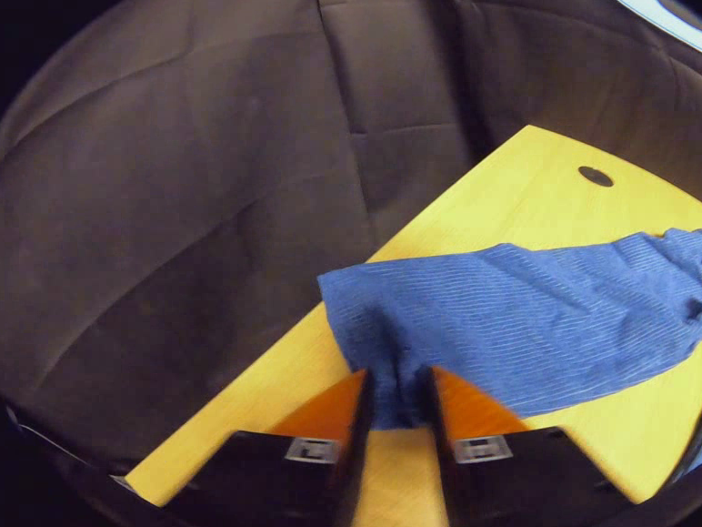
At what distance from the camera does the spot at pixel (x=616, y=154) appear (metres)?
Somewhere near 0.283 m.
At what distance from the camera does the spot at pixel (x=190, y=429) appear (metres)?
Somewhere near 0.149 m.
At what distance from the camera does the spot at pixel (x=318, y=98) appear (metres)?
Somewhere near 0.406 m.
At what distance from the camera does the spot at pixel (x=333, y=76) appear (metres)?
Somewhere near 0.392 m.
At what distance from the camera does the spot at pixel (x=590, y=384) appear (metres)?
Somewhere near 0.114 m.
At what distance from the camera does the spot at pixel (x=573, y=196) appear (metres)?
Somewhere near 0.240 m.
